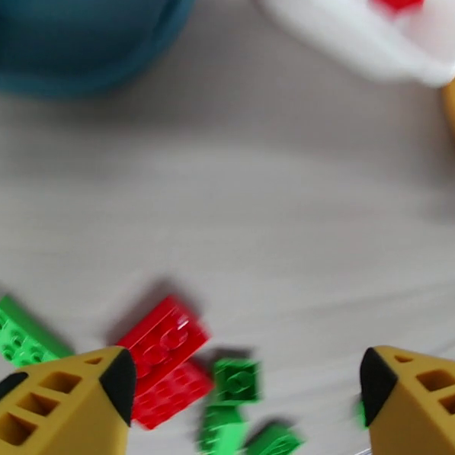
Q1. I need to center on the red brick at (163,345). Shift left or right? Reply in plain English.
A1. In the photo, the red brick at (163,345) is found to the left of the gripper.

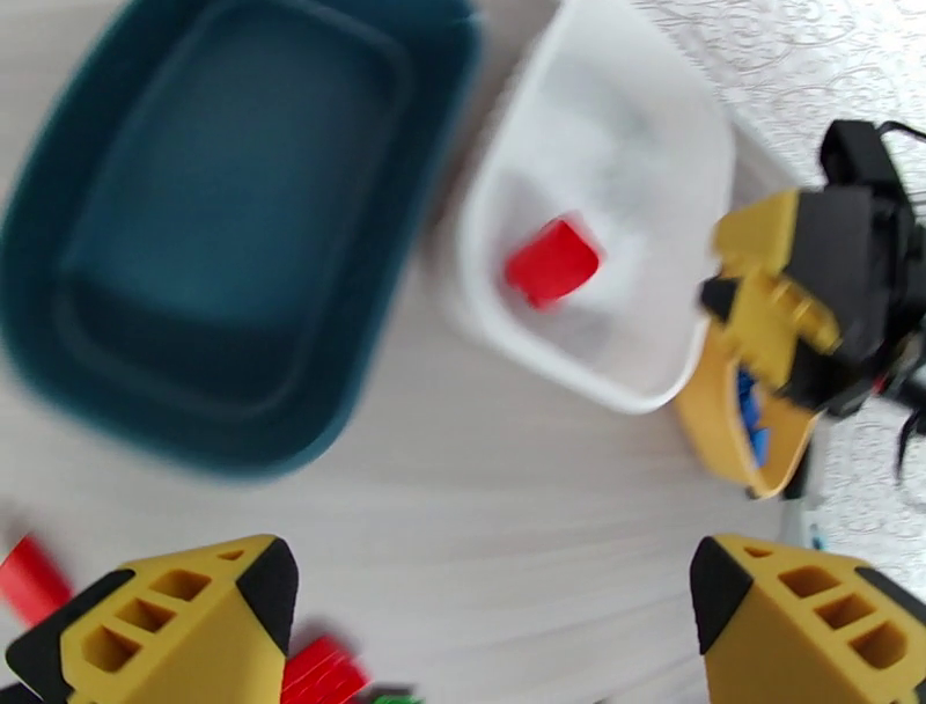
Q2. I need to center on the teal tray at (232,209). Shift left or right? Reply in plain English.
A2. In the photo, the teal tray at (232,209) is found to the left of the gripper.

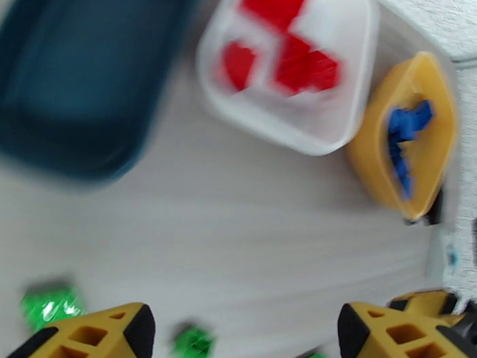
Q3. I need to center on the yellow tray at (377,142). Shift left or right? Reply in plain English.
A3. In the photo, the yellow tray at (377,142) is found to the right of the gripper.

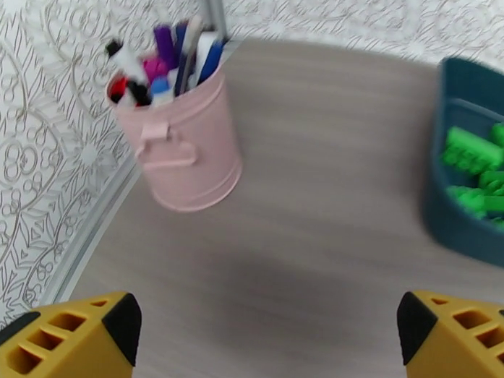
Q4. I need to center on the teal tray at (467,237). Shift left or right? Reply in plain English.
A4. In the photo, the teal tray at (467,237) is found to the right of the gripper.

